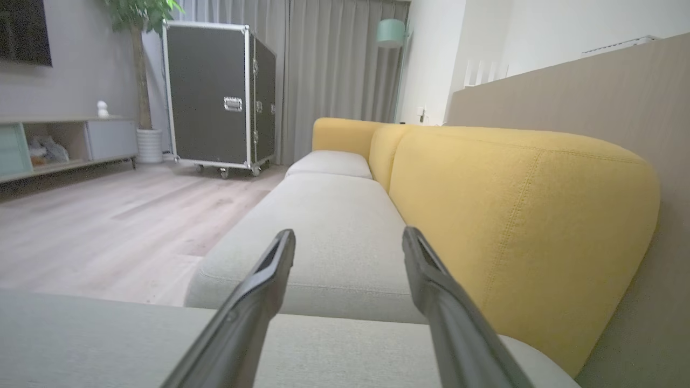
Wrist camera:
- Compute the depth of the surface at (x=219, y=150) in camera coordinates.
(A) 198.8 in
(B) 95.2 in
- B
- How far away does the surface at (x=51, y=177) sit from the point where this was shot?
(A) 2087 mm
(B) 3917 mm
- A
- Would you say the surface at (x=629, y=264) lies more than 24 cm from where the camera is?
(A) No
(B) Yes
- B
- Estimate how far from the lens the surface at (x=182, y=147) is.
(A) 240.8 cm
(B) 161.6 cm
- A
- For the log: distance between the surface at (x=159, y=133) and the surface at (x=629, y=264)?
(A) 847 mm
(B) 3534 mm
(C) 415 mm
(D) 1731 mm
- B
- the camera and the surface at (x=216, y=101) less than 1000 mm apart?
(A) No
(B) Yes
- A
